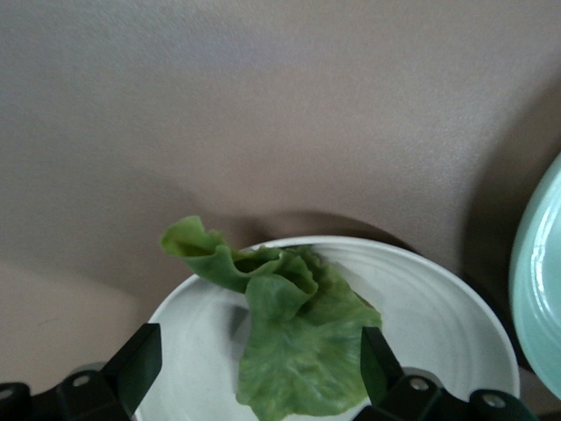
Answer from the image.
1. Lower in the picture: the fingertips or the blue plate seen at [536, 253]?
The fingertips
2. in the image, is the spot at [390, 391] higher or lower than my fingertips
Lower
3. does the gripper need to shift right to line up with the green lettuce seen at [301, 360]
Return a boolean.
True
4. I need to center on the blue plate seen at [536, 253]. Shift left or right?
Right
